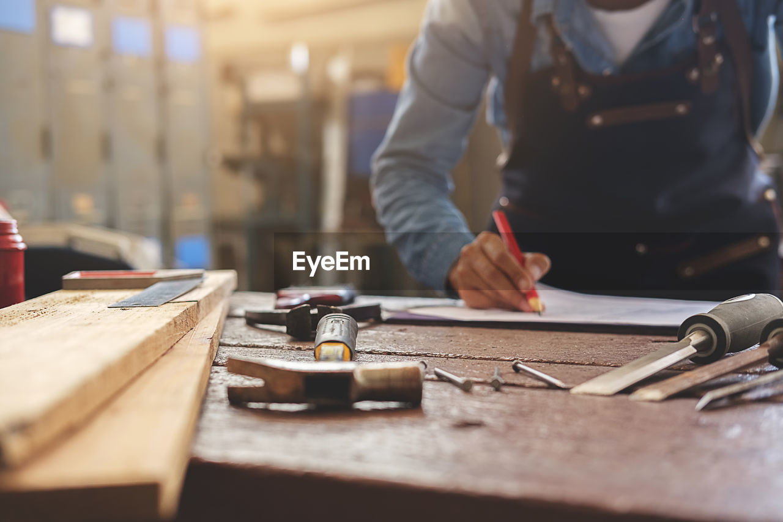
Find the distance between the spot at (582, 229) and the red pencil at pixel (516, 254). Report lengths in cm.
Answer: Around 22.1 centimeters
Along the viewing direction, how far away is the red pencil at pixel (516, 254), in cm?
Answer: Around 83.9 centimeters
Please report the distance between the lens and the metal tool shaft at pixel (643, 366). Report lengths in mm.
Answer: Around 556 millimeters
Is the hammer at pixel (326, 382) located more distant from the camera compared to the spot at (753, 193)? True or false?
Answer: False
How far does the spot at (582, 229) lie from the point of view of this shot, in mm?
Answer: Around 1027 millimeters
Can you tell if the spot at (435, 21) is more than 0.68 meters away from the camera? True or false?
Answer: True
